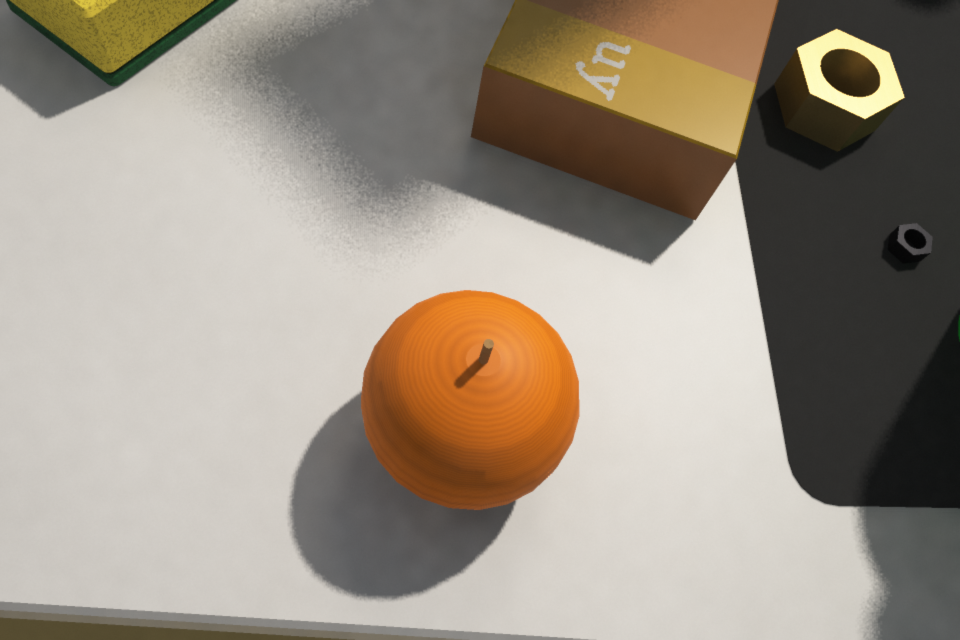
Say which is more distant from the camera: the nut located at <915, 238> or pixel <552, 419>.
the nut located at <915, 238>
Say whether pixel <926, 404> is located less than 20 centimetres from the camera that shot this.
no
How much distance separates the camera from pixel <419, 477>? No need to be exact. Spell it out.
twenty-one centimetres
